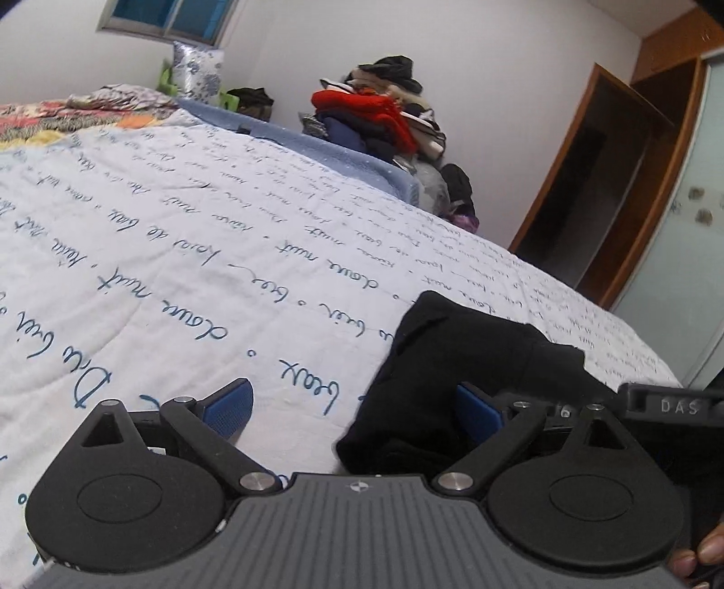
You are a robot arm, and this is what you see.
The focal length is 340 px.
Measured from the camera, the wooden doorway at <584, 191> is 285.6 centimetres away.
Between the white quilt at <181, 281> and the floral pillow at <199, 68>, the one closer to the camera is the white quilt.
Of the surface at <393, 132> and the surface at <197, 195>, the shallower in depth is the surface at <197, 195>.
